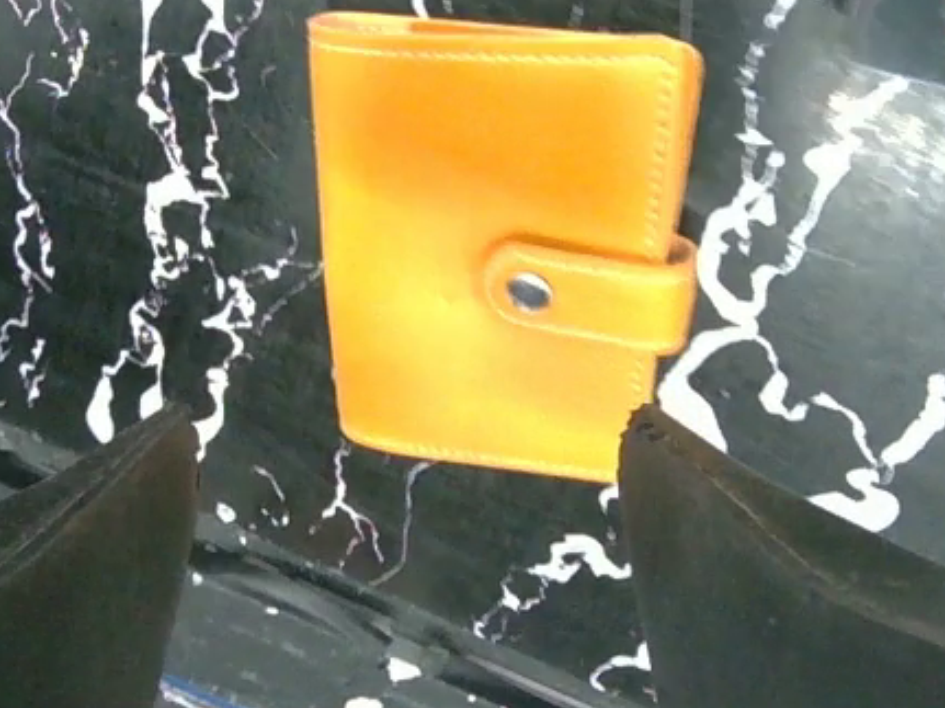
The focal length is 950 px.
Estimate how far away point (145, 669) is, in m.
0.13
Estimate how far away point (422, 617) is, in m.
0.29
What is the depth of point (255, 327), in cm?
25.1
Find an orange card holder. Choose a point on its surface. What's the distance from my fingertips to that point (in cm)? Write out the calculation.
Where the fingertips would meet: pixel (406, 421), depth ≈ 14.9 cm
Orange card holder: pixel (503, 134), depth ≈ 18.7 cm
Forward = object depth - fingertip depth = 18.7 - 14.9 = 3.8 cm
Right of the fingertips ≈ 1.9 cm
Down from the fingertips ≈ -5.1 cm
Straight-line distance = √(forward² + right² + down²) = √(3.8² + 1.9² + (-5.1)²) = 6.6 cm
